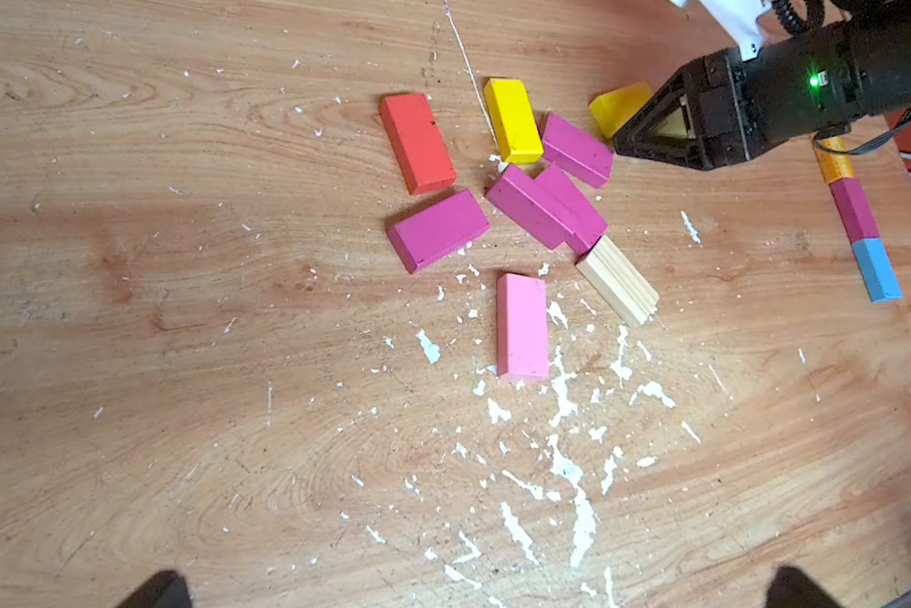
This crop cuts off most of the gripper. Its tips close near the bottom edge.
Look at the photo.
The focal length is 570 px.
Input: What side-to-side motion aligns the claw with the light pink block @ (521, 292)?
(A) 2.9 cm right (B) 2.9 cm left
Output: (A)
Input: What side-to-side motion aligns the claw with the yellow block @ (504, 93)?
(A) 2.1 cm right (B) 2.1 cm left
Output: (A)
Input: How far forward of the tool tip is the yellow block @ (504, 93), along the tool axis?
(A) 10.0 cm (B) 35.6 cm (C) 18.9 cm (D) 5.3 cm
Output: (B)
Input: What depth would a depth sensor at the camera report for the light pink block @ (521, 292)?
(A) 16.7 cm (B) 24.5 cm (C) 36.0 cm
Output: (C)
